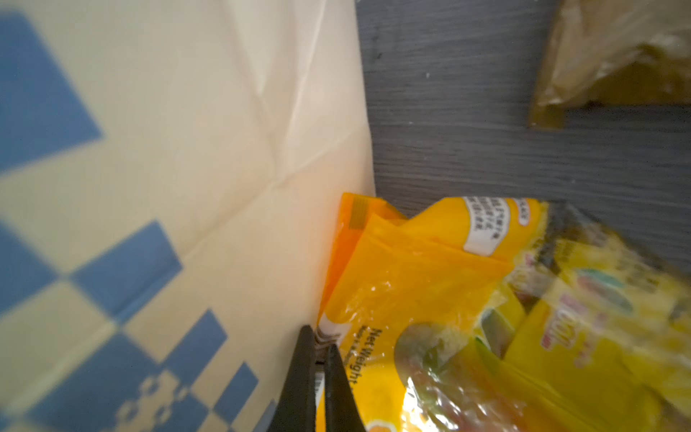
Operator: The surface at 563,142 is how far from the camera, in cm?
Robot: 10.4 cm
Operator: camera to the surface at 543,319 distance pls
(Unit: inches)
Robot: 3.5 in
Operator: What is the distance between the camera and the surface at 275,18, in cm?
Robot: 6.3 cm
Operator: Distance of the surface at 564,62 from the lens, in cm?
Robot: 8.2 cm
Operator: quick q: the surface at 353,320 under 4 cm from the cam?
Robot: no
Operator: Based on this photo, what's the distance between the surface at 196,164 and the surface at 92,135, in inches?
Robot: 0.6 in
